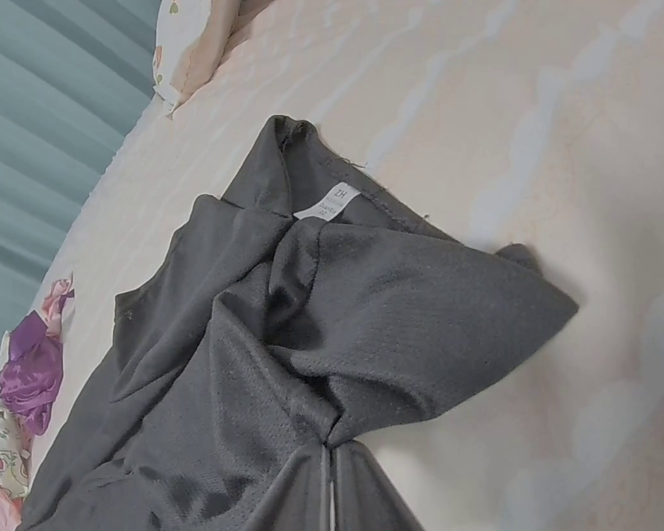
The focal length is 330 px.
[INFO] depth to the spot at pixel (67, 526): 20 centimetres
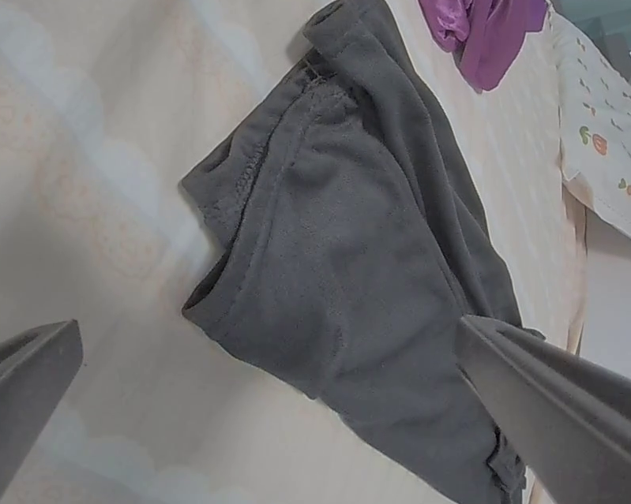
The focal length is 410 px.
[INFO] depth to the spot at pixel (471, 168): 37 centimetres
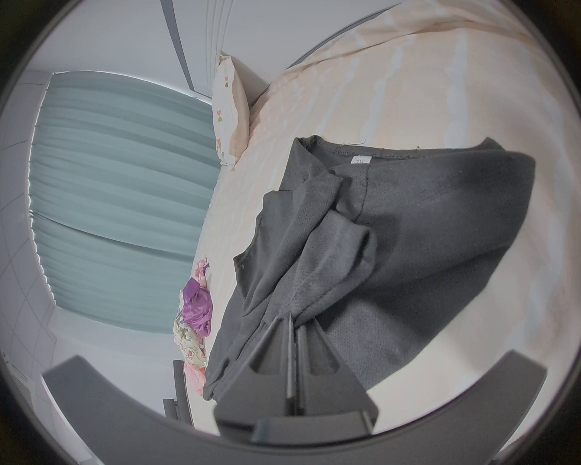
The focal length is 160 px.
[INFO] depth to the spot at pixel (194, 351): 41 centimetres
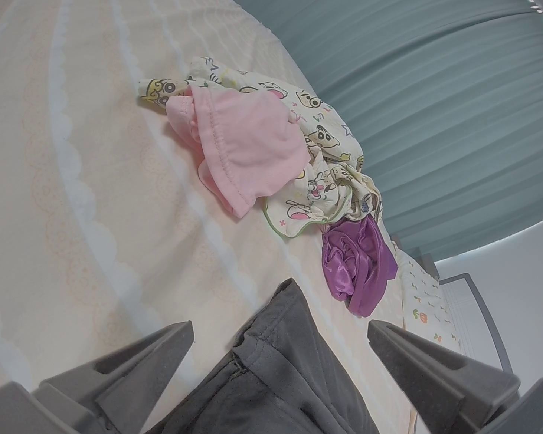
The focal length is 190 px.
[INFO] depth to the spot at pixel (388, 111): 115 centimetres
